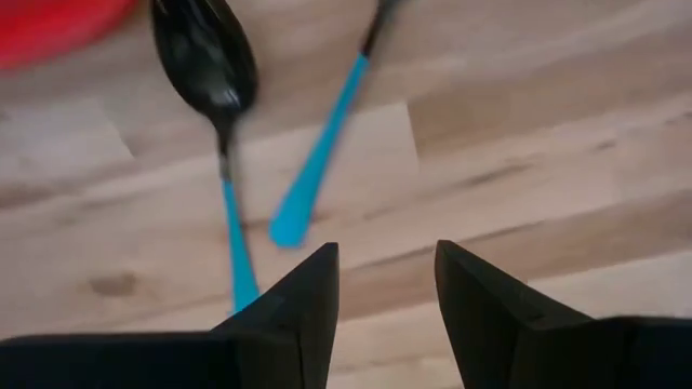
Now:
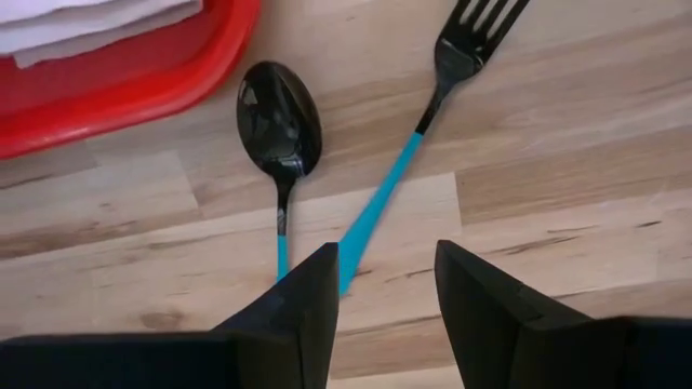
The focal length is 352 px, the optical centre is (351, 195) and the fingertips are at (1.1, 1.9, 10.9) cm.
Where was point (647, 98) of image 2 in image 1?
[602, 6]
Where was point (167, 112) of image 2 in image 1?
[72, 41]
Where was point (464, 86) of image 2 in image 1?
out of view
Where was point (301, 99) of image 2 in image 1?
[225, 18]
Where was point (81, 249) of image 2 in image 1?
[13, 214]
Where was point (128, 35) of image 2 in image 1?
out of view
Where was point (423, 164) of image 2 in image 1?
[371, 93]
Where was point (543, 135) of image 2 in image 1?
[496, 54]
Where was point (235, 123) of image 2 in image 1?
[155, 54]
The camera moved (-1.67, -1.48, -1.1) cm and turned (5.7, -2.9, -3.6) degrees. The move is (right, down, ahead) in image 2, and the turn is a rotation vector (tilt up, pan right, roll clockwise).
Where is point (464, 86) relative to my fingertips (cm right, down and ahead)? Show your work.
Match in image 1: out of view, so can't triangulate
Depth by eye: about 16.6 cm
Right of the camera = (x - centre x) * depth / focal length = (464 - 351) * 16.6 / 352 = 5.3 cm
Down from the camera = (y - centre y) * depth / focal length = (86 - 195) * 16.6 / 352 = -5.1 cm
Offset = (right, down, depth) - fingertips = (5.3, -5.1, 16.6) - (1.1, 1.9, 10.9) = (4.2, -7.0, 5.7) cm
Between the fingers? no
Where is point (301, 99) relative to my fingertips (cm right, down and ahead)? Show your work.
Match in image 1: (225, 18)
Lens distortion: small
With the camera's turn undone = (225, 18) rotated by (-5.7, 2.9, 3.6) degrees = (259, 56)
Parallax in y = 56 - 99 = -43 px
Pixels from centre = 56 - 195 = -139 px
Depth = (focal length * move down - pixels from centre * move ahead) / parallax = (352 * (-1.48) - (-139) * (-1.1)) / (-43) = (-520.96 - 152.9) / (-43) = -673.86 / (-43) = 15.7 cm
Right of the camera = (x - centre x) * depth / focal length = (301 - 351) * 15.7 / 352 = -2.2 cm
Down from the camera = (y - centre y) * depth / focal length = (99 - 195) * 15.7 / 352 = -4.3 cm
Offset = (right, down, depth) - fingertips = (-2.2, -4.3, 15.7) - (1.1, 1.9, 10.9) = (-3.3, -6.2, 4.8) cm
Between the fingers? no
